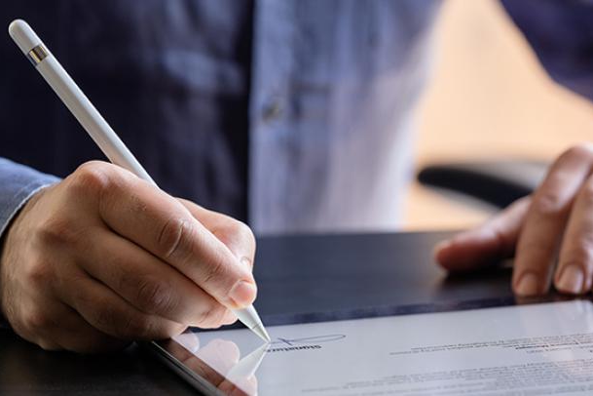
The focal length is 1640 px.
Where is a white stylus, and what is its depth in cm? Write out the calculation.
Position in the image: (95, 126)
Opposite edges: (13, 22), (268, 339)
Apparent span = sqrt((268 - 13)**2 + (339 - 22)**2) = 407 px
Actual span ~ 16.6 cm
Depth = focal length * actual span / apparent span = 1640 * 16.6 / 407 = 66.9 cm
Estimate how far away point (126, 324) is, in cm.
65.4
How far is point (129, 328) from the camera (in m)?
0.656
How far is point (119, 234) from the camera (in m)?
0.654
